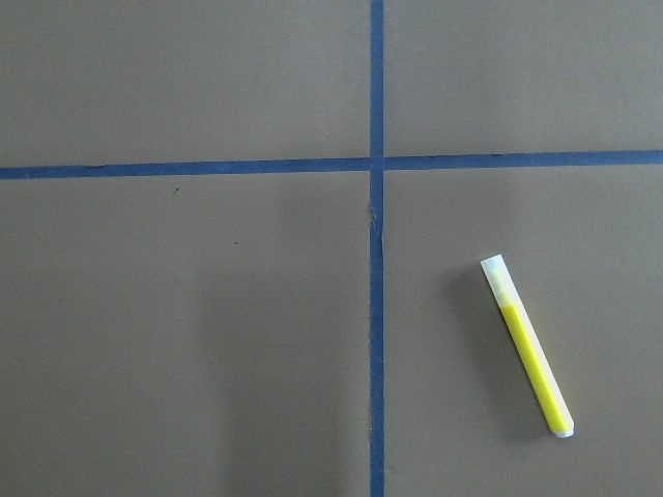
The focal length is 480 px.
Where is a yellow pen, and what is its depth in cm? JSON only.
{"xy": [527, 347], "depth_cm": 33.4}
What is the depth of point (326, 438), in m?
0.35
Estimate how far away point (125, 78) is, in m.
0.39
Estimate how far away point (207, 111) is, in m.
0.38
